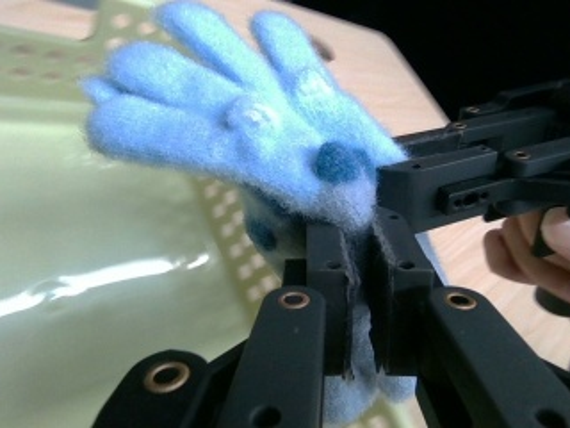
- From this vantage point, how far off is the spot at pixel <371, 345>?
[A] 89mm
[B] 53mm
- A
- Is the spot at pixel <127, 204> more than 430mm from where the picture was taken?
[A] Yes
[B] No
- B
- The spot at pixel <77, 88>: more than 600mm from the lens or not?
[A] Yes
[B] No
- B
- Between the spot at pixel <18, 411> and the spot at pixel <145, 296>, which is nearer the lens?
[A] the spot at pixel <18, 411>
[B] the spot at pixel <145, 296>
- A
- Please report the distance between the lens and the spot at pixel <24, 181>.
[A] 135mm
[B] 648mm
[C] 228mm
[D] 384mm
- C
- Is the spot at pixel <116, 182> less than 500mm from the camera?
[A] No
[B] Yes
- B
